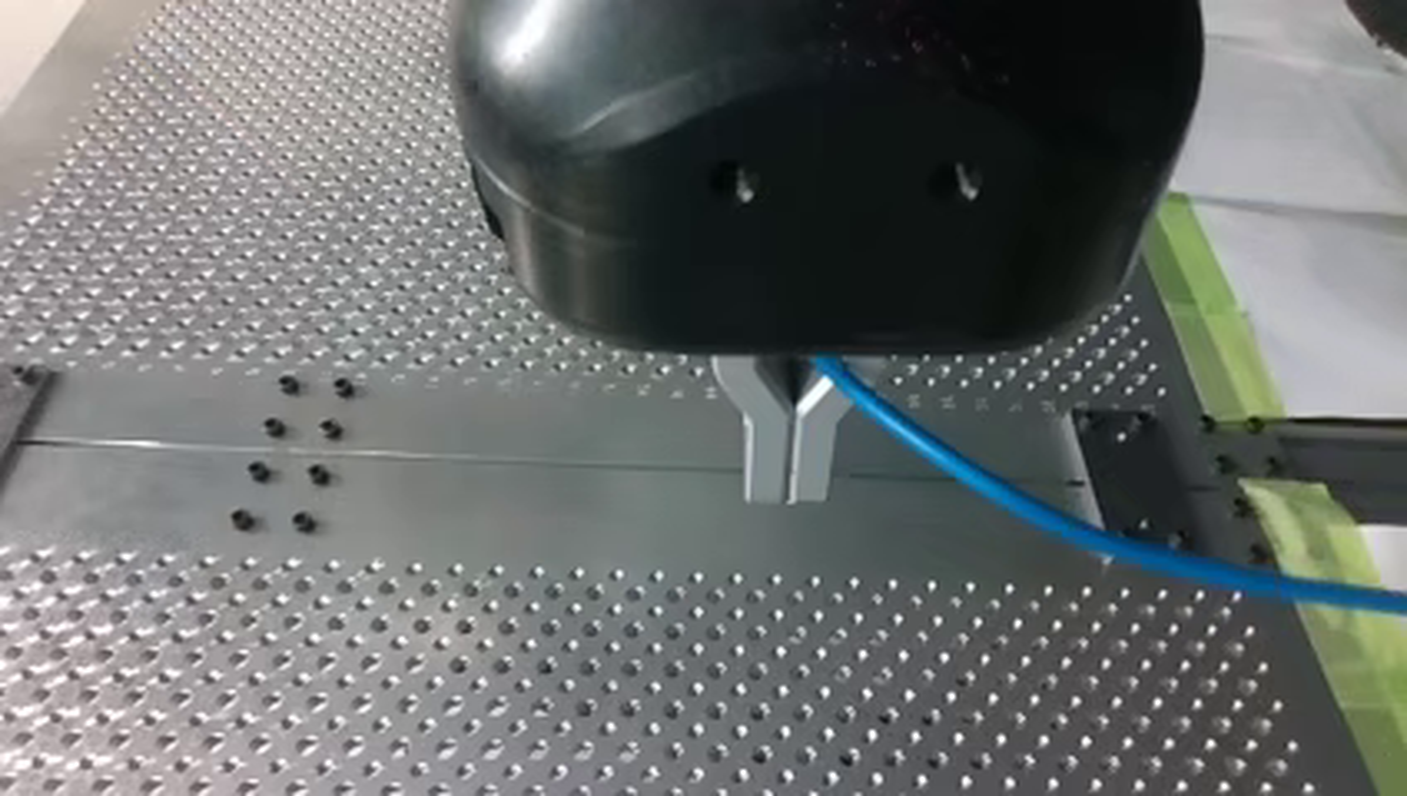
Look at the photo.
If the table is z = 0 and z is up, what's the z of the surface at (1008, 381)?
0.000 meters
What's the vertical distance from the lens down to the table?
0.441 meters
